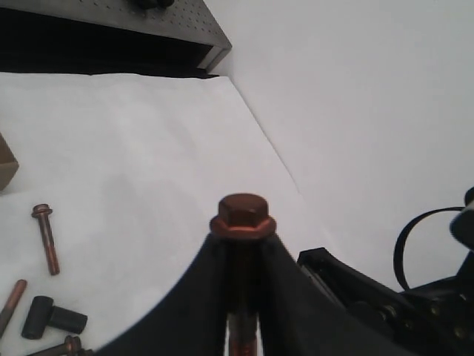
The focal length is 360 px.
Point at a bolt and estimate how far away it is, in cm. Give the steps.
Location: (41, 211)
Edges: (41, 204), (49, 273)
Size in pixels = √((49 − 41)² + (273 − 204)²) = 69 px
True size ≈ 6.9 cm
Distance from the camera = focal length × true size ÷ size in pixels = 360 × 6.9 ÷ 69 = 36.0 cm
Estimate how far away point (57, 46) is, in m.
0.517
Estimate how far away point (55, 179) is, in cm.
41.5
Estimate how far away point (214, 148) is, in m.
0.647
